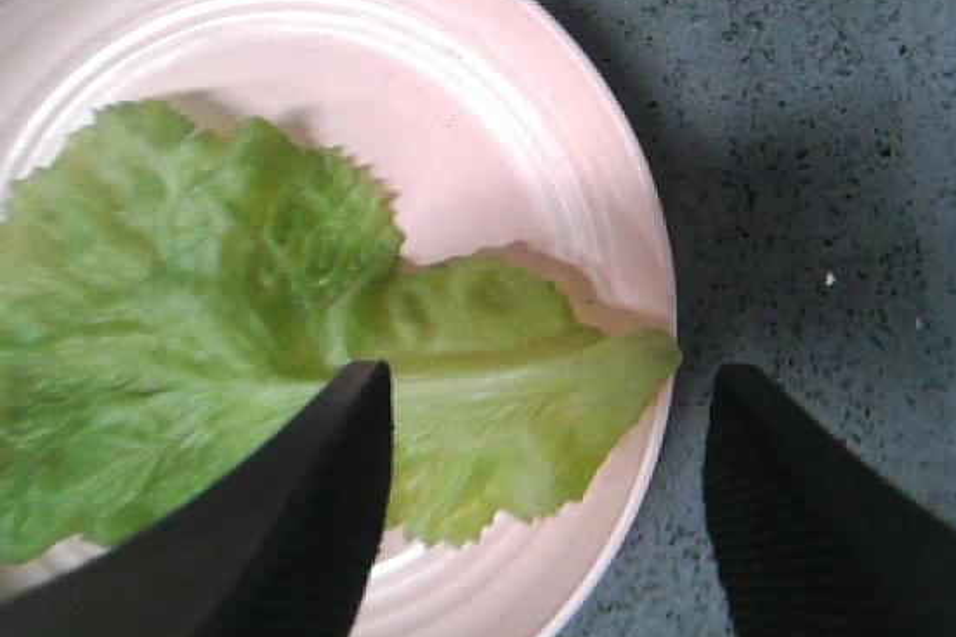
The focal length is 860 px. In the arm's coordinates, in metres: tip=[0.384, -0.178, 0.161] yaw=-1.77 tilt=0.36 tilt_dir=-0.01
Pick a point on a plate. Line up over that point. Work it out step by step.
Plate: at (346, 16)
Spot straight below the gripper: (571, 344)
Offset right in the picture ≈ -0.059 m
Offset up in the picture ≈ 0.078 m
Picture right, in the arm's axes = (cos(yaw), sin(yaw)) = (cos(-1.77), sin(-1.77)) = (-0.198, -0.980)
Picture up, in the arm's axes = (-sin(yaw), cos(yaw)) = (0.980, -0.198)
Move = offset right × picture right + offset up × picture up = -0.059 × (-0.198, -0.980) + 0.078 × (0.980, -0.198) = (0.088, 0.042) m
New position = tip + move = (0.384, -0.178) + (0.088, 0.042) = (0.472, -0.136) m
Distance to move = √(0.088² + 0.042²) = 0.098 m
Lined up already (within 0.02 m)? 0.098 ≥ 0.02, so no
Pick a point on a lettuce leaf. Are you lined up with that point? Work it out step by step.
Lettuce leaf: at (193, 292)
Spot straight below the gripper: (571, 344)
Offset right in the picture ≈ -0.089 m
Offset up in the picture ≈ 0.008 m
Picture right, in the arm's axes = (cos(yaw), sin(yaw)) = (cos(-1.77), sin(-1.77)) = (-0.198, -0.980)
Picture up, in the arm's axes = (-sin(yaw), cos(yaw)) = (0.980, -0.198)
Move = offset right × picture right + offset up × picture up = -0.089 × (-0.198, -0.980) + 0.008 × (0.980, -0.198) = (0.025, 0.086) m
New position = tip + move = (0.384, -0.178) + (0.025, 0.086) = (0.409, -0.092) m
Distance to move = √(0.025² + 0.086²) = 0.090 m
Lined up (within 0.02 m)? 0.090 ≥ 0.02, so no
